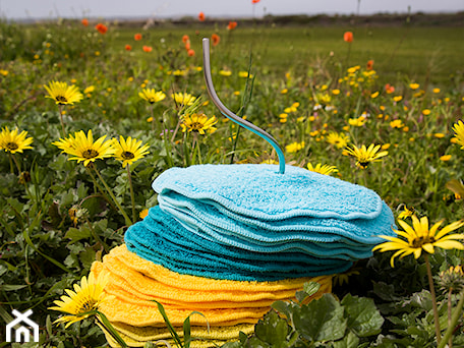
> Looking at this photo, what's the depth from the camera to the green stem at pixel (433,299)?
approximately 0.389 m
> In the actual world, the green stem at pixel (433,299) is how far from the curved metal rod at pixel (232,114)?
approximately 0.197 m
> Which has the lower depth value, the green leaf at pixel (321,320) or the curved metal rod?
the green leaf
